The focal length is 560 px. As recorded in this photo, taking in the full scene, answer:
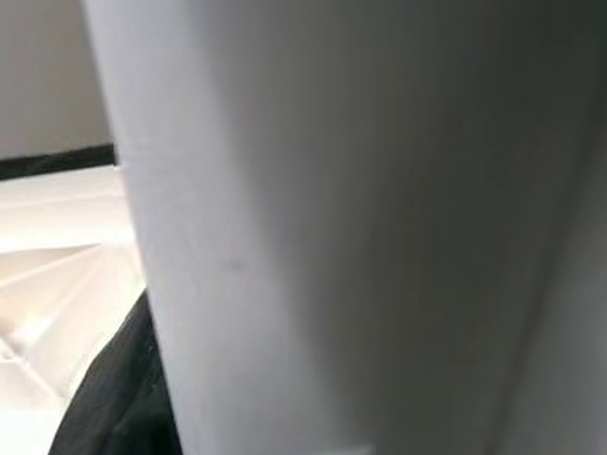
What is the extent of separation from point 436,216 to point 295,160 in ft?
0.081

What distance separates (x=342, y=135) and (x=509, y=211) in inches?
1.05

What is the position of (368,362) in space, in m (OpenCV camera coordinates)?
(0.007, 0.015, 0.065)

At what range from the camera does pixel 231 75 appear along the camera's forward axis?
11.5 cm

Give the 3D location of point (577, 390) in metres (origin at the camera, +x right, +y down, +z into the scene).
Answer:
(0.032, 0.019, 0.066)

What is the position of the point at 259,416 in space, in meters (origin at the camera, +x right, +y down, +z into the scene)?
(-0.005, 0.022, 0.067)

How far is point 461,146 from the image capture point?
0.266ft

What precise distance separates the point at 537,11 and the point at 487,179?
0.028m

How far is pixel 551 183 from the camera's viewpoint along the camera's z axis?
0.264 feet

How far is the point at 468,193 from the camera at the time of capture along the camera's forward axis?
3.08 inches

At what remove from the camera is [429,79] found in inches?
3.32

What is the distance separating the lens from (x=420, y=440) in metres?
0.064

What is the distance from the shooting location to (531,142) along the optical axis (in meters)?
0.082

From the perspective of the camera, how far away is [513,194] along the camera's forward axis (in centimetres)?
7.8

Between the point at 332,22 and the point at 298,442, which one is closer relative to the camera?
the point at 298,442

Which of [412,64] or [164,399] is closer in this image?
[164,399]

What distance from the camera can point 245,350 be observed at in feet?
0.228

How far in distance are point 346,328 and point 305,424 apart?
0.012m

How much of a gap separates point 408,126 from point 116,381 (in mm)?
53
